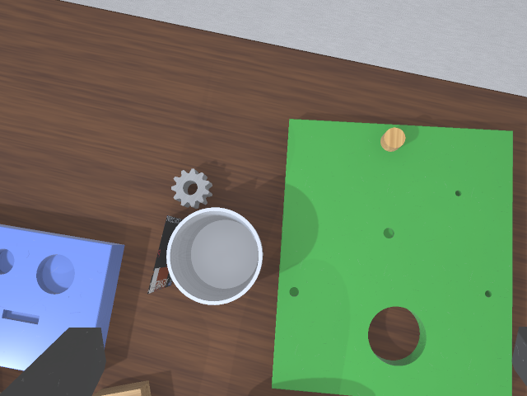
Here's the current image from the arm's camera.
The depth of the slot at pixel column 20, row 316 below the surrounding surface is 0.2in.
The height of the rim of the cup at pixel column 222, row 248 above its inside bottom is 2.0in.
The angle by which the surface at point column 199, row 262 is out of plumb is 90 degrees.
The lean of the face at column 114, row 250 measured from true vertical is 1 degree.
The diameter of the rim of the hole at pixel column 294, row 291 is 0.3in.
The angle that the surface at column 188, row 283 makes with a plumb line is 3 degrees.
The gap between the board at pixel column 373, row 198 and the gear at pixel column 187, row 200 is 2.3in.
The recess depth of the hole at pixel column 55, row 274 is 0.3in.
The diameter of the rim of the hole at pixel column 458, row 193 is 0.2in.
